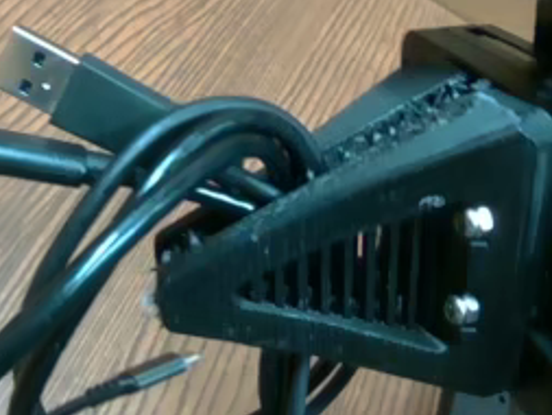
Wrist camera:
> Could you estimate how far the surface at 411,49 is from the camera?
Its depth is about 18.3cm.
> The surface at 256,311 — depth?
The camera is 14.1cm from the surface at 256,311.
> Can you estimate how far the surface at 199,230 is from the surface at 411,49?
roughly 8.0cm
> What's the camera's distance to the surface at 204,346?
It's 44.6cm away.
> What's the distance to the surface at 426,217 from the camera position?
Approximately 13.7cm.
